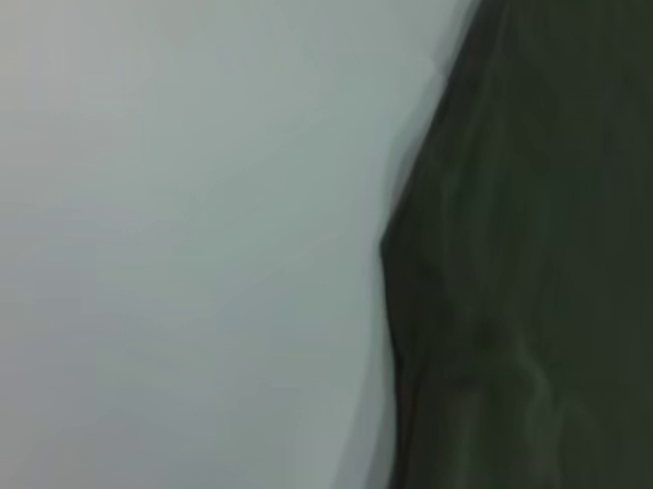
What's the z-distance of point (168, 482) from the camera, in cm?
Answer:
21.7 centimeters
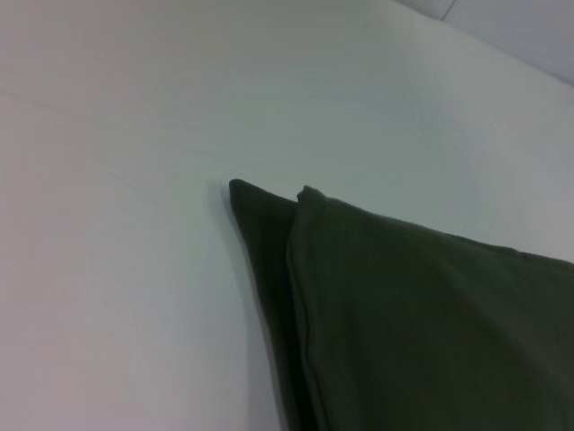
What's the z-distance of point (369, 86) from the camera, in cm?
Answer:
55.2 centimeters
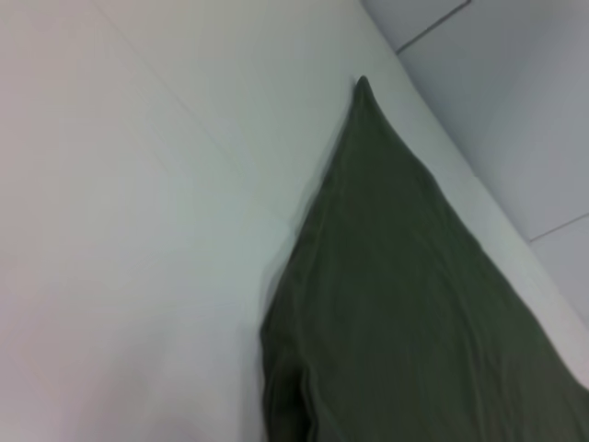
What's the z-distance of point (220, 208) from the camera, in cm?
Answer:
28.0 centimeters
